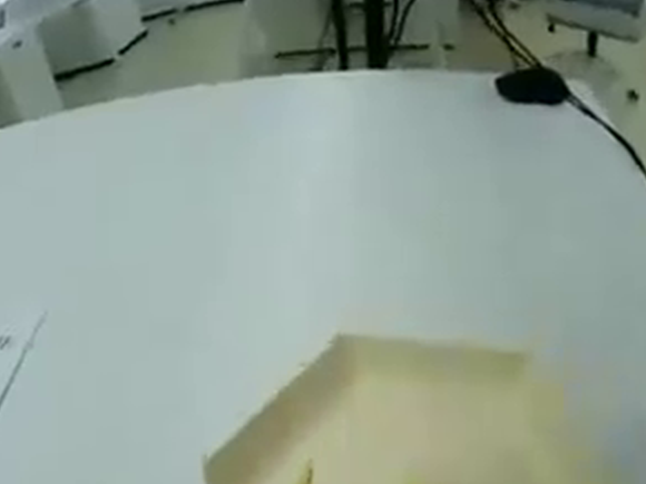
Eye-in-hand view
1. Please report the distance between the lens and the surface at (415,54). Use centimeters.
roughly 250.4 cm
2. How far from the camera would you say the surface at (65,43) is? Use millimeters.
roughly 3438 mm
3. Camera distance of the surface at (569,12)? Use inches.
roughly 79.6 in
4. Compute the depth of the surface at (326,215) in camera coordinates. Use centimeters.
roughly 41.7 cm
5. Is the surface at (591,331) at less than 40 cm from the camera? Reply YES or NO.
YES
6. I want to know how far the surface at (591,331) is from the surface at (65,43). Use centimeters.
roughly 439.7 cm
